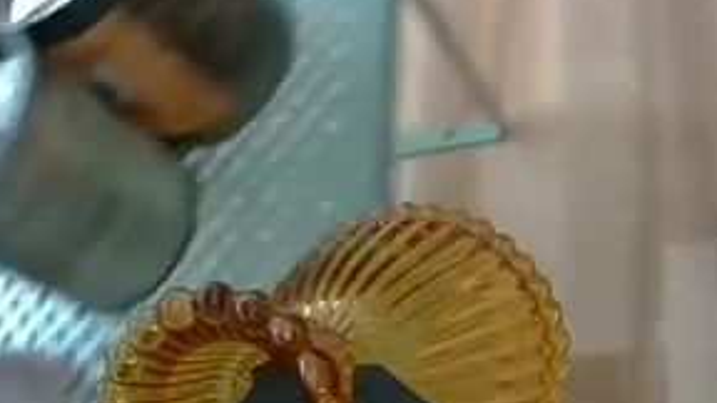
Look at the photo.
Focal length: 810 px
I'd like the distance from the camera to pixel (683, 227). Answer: Depth: 0.390 m.
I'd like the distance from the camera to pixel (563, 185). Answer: Depth: 0.428 m.
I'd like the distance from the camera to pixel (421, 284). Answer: Depth: 0.144 m.
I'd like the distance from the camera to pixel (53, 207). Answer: Depth: 0.252 m.
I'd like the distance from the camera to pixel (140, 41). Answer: Depth: 0.267 m.
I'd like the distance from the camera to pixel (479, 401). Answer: Depth: 0.136 m.
